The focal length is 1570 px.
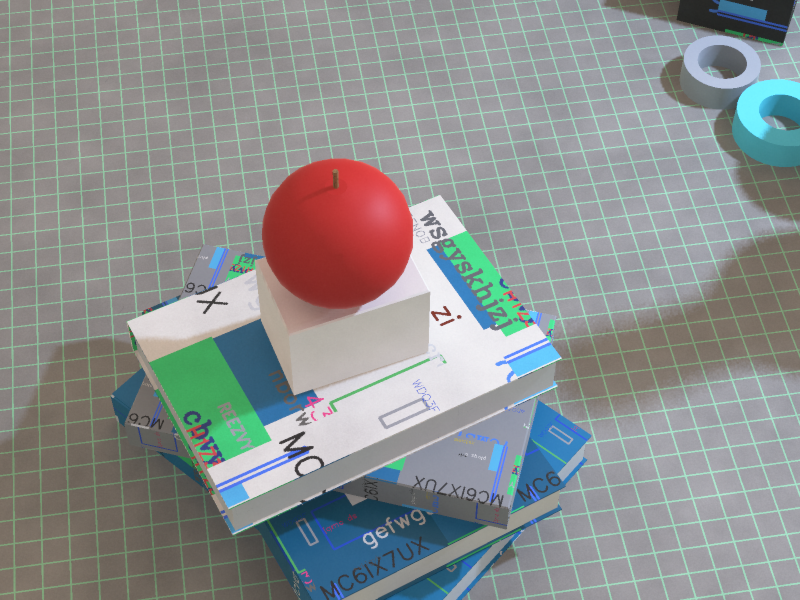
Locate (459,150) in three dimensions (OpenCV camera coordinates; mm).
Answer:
(38, -95, 998)

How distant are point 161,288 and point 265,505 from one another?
0.738ft

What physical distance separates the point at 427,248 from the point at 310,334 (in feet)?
0.38

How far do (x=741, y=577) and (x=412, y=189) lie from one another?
0.32 metres

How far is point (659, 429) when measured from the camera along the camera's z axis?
86.8cm

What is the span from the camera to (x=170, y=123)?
101.1cm

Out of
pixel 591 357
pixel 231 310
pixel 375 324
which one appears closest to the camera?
pixel 375 324

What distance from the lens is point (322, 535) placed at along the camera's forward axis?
2.528 feet

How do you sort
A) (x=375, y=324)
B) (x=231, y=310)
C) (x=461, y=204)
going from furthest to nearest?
1. (x=461, y=204)
2. (x=231, y=310)
3. (x=375, y=324)

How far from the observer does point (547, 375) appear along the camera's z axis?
2.589 ft

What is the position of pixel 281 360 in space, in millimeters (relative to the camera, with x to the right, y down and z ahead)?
(-58, 30, 769)

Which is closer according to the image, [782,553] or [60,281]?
[782,553]

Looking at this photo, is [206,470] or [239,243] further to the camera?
[239,243]

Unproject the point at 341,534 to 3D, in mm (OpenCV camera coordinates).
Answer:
(-29, 115, 771)

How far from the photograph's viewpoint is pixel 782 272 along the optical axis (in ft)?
3.07

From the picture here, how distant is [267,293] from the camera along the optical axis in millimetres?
748

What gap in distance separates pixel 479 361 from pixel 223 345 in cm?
12.8

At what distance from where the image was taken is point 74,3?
1082 millimetres

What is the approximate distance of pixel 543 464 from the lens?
31.35 inches

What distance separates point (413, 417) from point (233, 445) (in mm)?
88

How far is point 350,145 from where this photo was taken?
1.00 m

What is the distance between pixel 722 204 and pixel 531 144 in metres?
0.13

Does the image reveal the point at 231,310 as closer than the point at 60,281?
Yes
